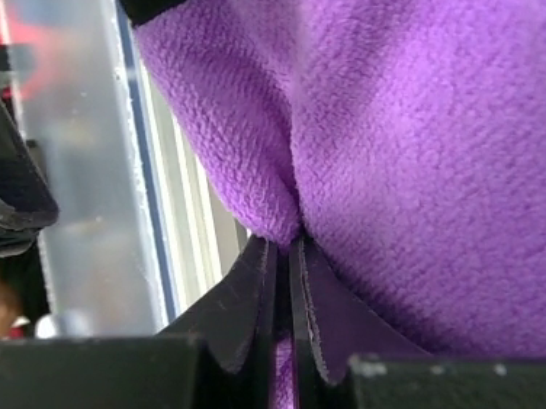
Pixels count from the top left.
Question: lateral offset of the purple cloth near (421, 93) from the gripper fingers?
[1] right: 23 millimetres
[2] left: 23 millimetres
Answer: [1] right: 23 millimetres

